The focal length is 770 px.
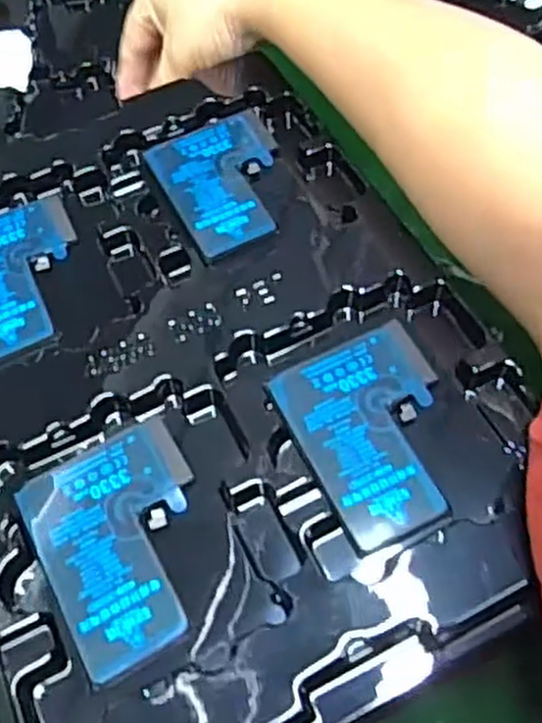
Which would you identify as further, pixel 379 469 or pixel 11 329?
pixel 11 329

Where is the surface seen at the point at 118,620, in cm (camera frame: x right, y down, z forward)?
(-5.0, 8.5, 25.9)

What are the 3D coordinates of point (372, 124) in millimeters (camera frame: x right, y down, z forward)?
(43, -100, 320)

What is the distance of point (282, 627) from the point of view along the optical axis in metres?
0.26

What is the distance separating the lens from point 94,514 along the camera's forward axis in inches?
10.92

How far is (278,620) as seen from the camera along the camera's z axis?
0.26 meters

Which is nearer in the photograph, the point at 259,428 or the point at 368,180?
the point at 259,428

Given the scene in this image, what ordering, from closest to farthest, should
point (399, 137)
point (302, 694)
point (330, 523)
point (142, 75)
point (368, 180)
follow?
point (302, 694), point (330, 523), point (399, 137), point (368, 180), point (142, 75)

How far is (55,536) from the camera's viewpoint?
27.4 centimetres

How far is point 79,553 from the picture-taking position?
0.27 metres

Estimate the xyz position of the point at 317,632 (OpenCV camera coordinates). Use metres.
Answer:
(0.015, 0.087, 0.256)

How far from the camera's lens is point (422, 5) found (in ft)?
1.02

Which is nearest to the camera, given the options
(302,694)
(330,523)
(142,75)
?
(302,694)

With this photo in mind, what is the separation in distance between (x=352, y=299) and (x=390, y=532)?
0.10 metres

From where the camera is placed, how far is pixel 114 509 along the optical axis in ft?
0.91

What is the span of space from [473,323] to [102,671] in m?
0.18

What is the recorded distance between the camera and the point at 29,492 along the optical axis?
0.28 meters

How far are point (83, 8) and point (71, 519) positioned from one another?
1.449 feet

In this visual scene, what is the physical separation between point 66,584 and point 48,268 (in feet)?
0.46

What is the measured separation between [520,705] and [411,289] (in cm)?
16.9

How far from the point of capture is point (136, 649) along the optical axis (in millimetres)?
255

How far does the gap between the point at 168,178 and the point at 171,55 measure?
0.09m
